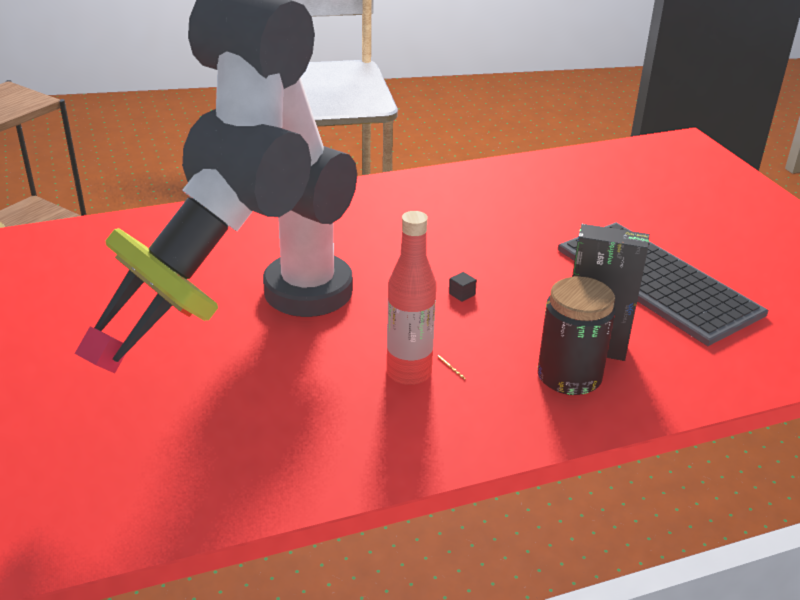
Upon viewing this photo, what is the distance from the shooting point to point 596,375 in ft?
3.905

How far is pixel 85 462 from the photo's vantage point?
1.087 meters

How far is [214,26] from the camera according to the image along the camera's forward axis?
1055 mm

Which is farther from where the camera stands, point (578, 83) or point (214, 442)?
point (578, 83)

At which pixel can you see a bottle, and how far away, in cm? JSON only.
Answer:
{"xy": [411, 306], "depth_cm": 114.5}

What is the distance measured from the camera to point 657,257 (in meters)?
1.453

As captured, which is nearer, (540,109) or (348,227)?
(348,227)

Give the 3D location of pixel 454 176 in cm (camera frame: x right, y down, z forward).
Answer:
(9.8, -22.3, 169.8)

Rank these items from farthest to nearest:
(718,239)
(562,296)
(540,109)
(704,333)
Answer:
1. (540,109)
2. (718,239)
3. (704,333)
4. (562,296)

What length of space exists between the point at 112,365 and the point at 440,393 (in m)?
0.405

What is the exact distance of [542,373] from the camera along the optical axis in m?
1.211

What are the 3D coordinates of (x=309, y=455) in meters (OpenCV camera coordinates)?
(-0.106, 0.183, 1.104)

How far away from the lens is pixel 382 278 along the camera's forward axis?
1.418m

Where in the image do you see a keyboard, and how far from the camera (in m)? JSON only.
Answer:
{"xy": [688, 295], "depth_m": 1.369}

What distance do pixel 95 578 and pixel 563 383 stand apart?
0.594 metres

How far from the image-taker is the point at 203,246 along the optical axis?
104.9 cm

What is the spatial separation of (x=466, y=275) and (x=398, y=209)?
0.869ft

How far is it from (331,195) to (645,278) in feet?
1.623

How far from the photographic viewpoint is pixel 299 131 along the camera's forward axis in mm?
1170
